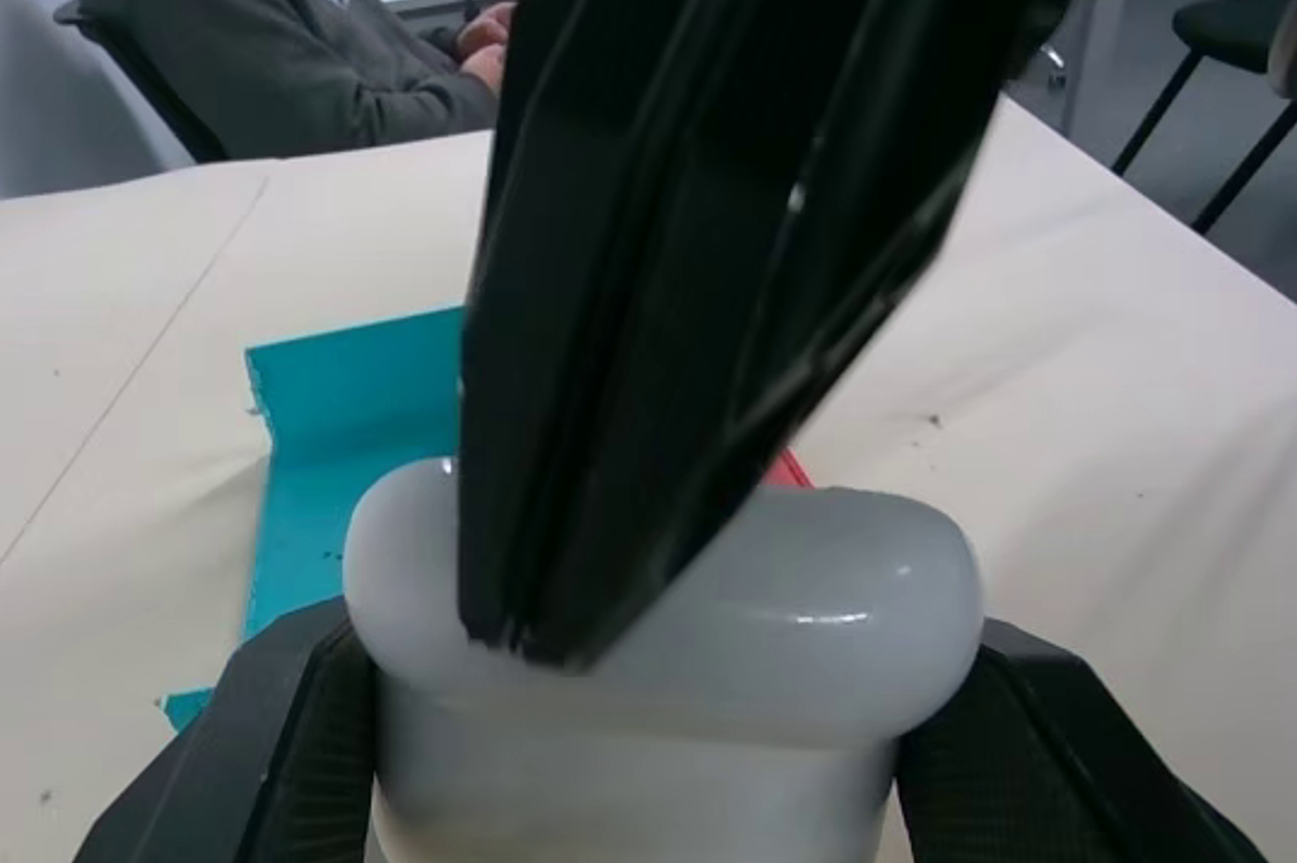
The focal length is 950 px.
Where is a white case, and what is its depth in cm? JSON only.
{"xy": [661, 709], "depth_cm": 7.3}
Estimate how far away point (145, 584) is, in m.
0.29
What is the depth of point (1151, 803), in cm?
6.2
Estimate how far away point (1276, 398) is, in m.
0.28
